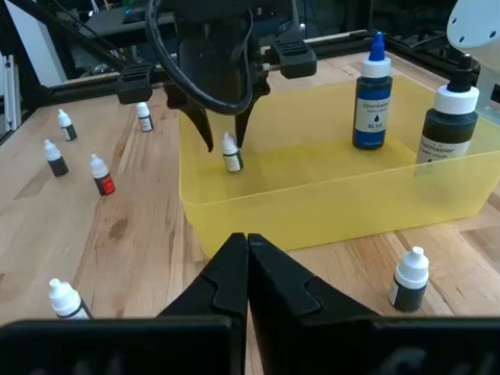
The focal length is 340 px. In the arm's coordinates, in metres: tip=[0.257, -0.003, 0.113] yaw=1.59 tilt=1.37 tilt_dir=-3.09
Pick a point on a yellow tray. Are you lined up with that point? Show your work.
Yellow tray: at (348, 198)
Going straight down, the gripper lands: below the image
Offset right in the image ≈ 0.075 m
Offset up in the image ≈ 0.124 m
Image right, in the arm's axes = (cos(yaw), sin(yaw)) = (cos(1.59), sin(1.59)) = (-0.019, 1.000)
Image up, in the arm's axes = (-sin(yaw), cos(yaw)) = (-1.000, -0.019)
Move = offset right × image right + offset up × image up = 0.075 × (-0.019, 1.000) + 0.124 × (-1.000, -0.019) = (-0.125, 0.073) m
New position = tip + move = (0.257, -0.003) + (-0.125, 0.073) = (0.132, 0.070) m
Length of the move = √((-0.125)² + 0.073²) = 0.145 m
Lined up (within 0.02 m)? 0.145 ≥ 0.02, so no
